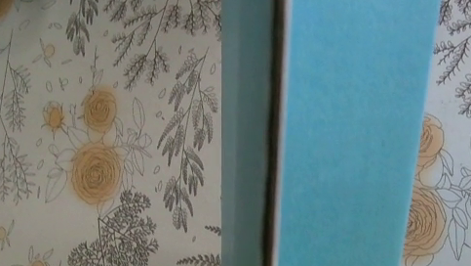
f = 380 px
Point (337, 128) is 5.8 inches above the table.
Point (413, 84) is 5.6 inches above the table.
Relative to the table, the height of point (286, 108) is 5.9 inches.
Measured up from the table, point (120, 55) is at 0.0 inches.
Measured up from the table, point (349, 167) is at 5.7 inches.
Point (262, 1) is 6.0 inches above the table.
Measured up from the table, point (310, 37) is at 6.0 inches.
